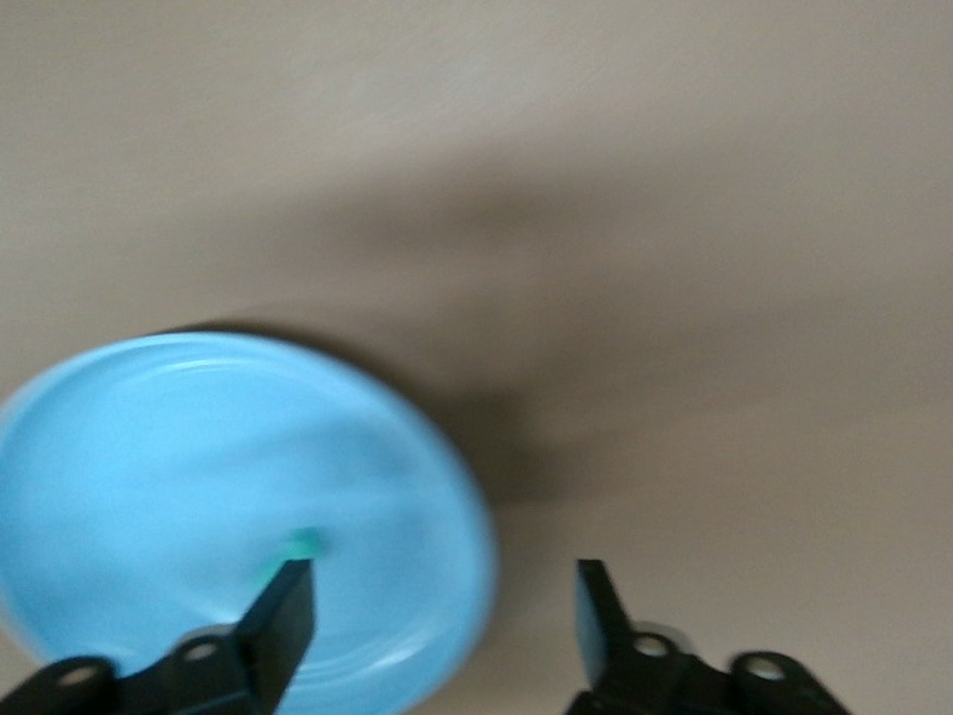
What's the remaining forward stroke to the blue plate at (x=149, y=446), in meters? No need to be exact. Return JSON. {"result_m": 0.07}
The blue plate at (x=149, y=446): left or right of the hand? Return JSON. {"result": "left"}
